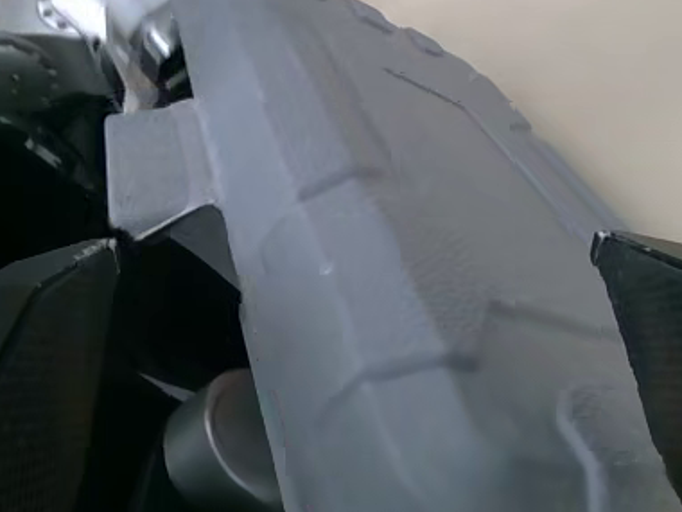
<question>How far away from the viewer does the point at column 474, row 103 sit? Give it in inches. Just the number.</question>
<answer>9.6</answer>
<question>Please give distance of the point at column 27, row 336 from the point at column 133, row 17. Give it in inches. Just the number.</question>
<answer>9.5</answer>
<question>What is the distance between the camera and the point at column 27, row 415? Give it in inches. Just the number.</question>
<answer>2.7</answer>
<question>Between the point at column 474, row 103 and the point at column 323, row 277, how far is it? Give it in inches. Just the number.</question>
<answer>5.8</answer>
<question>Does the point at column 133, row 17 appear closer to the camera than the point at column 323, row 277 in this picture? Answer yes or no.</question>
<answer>No.</answer>
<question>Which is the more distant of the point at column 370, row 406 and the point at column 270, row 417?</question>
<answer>point at column 270, row 417</answer>
